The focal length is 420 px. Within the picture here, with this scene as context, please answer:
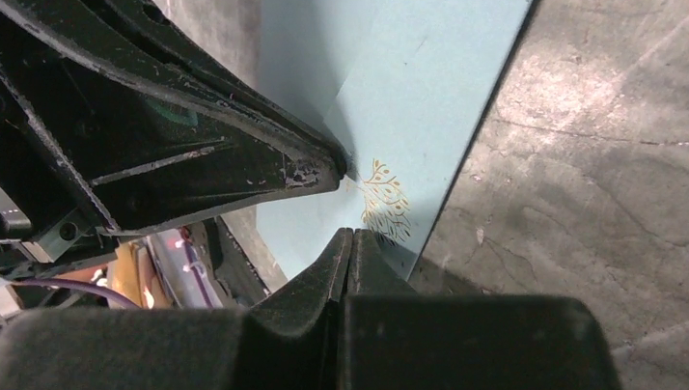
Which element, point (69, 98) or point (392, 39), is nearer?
point (392, 39)

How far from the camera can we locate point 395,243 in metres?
0.138

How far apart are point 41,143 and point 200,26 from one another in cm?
13.5

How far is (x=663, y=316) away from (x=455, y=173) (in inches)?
2.08

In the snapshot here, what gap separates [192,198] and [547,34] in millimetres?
127

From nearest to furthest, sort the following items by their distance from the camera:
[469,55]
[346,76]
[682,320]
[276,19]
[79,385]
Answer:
[79,385] → [682,320] → [469,55] → [346,76] → [276,19]

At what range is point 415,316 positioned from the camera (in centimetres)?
3.3

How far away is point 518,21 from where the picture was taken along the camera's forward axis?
7.9 centimetres

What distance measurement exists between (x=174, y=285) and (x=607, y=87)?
2.455 feet

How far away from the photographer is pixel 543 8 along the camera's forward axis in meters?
0.074

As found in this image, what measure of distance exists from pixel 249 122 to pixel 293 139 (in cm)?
1.5

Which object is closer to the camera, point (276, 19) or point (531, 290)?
point (531, 290)

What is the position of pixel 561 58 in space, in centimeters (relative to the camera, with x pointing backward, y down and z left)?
(-7.5, -2.6, -4.1)

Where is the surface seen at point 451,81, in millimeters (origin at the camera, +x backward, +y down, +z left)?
(-98, -27, -25)

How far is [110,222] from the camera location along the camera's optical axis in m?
0.150

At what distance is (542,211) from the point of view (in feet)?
0.290

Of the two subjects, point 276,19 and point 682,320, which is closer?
point 682,320

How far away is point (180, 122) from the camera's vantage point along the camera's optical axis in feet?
0.454

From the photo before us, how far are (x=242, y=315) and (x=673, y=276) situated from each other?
7.5 cm

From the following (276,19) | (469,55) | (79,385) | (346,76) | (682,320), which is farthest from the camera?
(276,19)

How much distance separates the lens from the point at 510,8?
0.261 feet

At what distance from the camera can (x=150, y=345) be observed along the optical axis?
1.29 inches

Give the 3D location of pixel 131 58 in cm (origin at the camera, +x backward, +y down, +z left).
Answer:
(-12.5, -4.0, 6.2)
